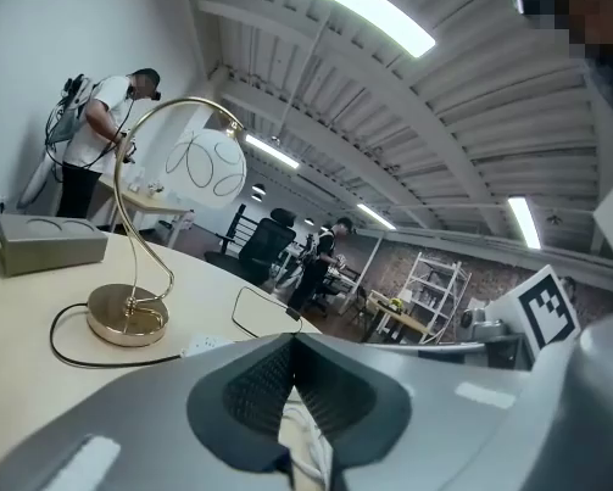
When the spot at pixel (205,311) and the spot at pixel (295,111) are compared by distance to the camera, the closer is the spot at pixel (205,311).
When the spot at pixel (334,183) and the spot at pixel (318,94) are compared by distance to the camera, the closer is the spot at pixel (318,94).
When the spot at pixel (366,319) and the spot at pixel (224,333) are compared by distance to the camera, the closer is the spot at pixel (224,333).
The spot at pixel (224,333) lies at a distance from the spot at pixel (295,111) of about 3.24 m.
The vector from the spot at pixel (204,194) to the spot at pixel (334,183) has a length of 4.72 m.
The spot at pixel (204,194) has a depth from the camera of 0.23 m.
